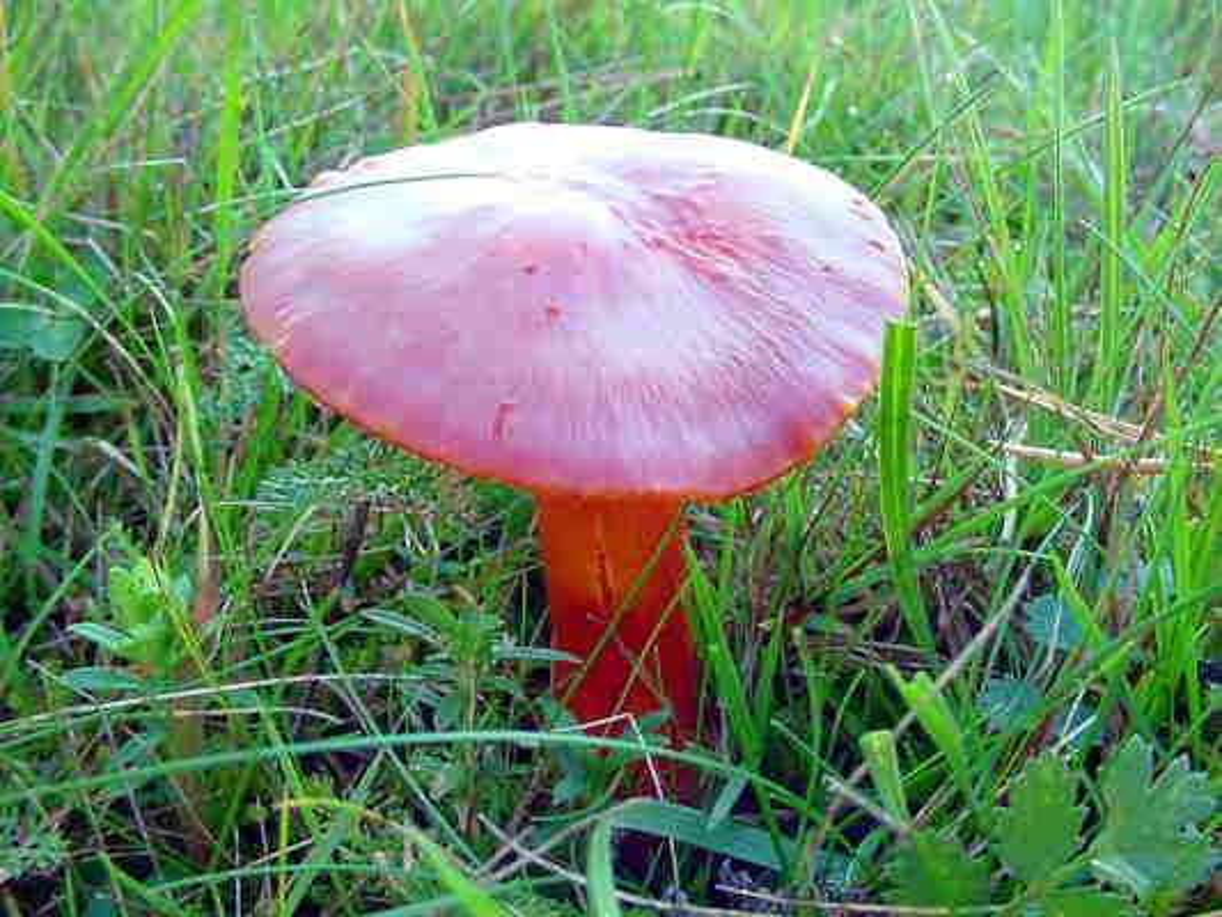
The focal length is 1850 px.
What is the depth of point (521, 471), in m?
0.21
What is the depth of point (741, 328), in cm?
23.1
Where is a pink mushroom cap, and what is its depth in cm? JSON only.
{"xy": [585, 308], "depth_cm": 22.5}
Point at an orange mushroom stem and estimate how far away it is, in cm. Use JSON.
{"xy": [620, 610], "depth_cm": 25.2}
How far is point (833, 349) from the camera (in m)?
0.23
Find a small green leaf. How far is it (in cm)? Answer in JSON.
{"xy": [702, 831], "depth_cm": 24.5}
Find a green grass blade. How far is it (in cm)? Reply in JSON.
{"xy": [899, 473], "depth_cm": 24.4}
